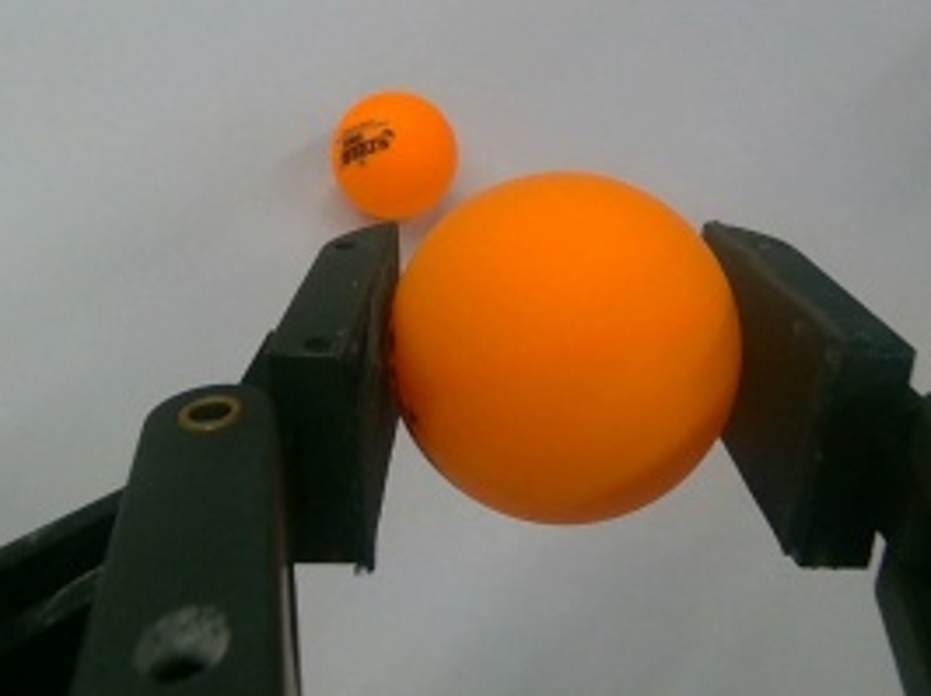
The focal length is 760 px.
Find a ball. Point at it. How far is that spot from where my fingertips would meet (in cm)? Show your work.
Where the fingertips would meet: pixel (541, 319), depth ≈ 11.2 cm
Ball: pixel (393, 155), depth ≈ 22.5 cm
Ahead = object depth - fingertip depth = 22.5 - 11.2 = 11.3 cm
Right of the fingertips ≈ -3.3 cm
Down from the fingertips ≈ -4.2 cm
Total distance = √(ahead² + right² + down²) = √(11.3² + (-3.3)² + (-4.2)²) = 12.5 cm
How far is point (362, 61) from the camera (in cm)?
29.2
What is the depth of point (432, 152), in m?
0.231
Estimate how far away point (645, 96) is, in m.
0.293
